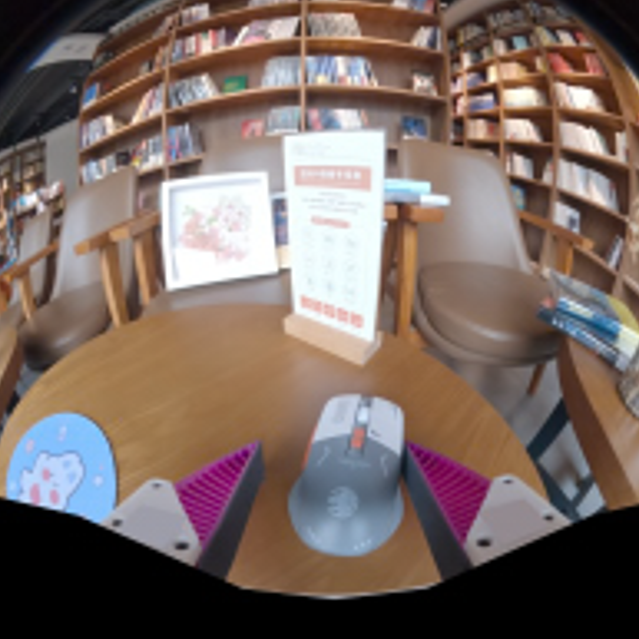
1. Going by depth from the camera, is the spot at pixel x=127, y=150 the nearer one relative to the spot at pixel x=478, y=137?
yep
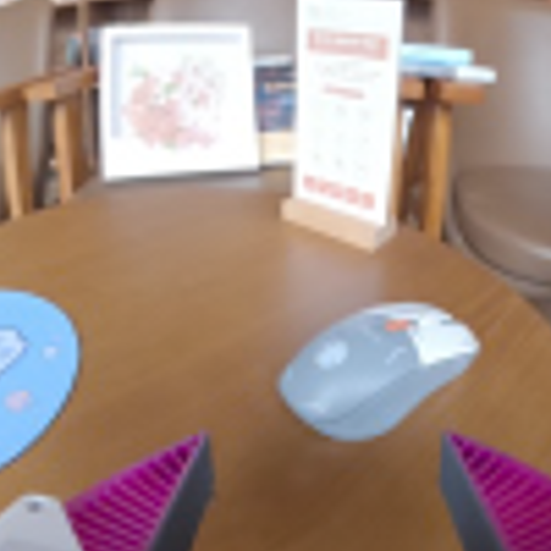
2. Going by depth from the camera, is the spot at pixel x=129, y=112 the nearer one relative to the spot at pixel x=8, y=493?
nope
